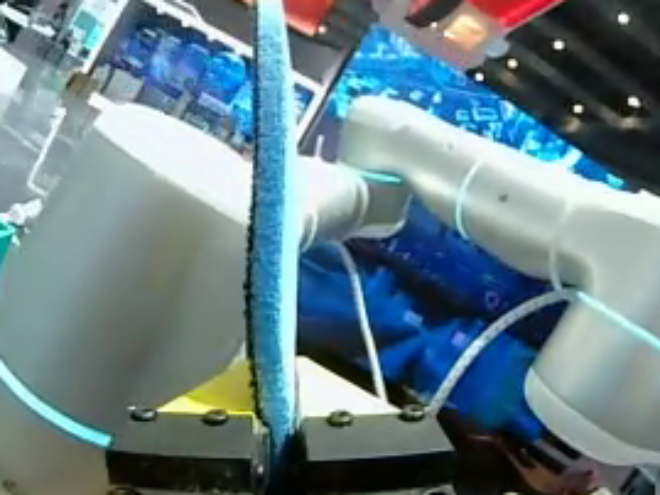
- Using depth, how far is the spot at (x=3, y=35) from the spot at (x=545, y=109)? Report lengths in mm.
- 7343 mm or so.
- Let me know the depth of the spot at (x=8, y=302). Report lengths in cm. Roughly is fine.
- Close to 17 cm.
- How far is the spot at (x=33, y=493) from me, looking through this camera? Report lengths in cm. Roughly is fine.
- Looks like 17 cm.
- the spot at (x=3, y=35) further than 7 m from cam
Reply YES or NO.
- NO
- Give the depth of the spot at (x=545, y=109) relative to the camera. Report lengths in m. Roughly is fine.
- I'd estimate 7.08 m.
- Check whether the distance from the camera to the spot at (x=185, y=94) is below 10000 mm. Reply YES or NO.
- YES
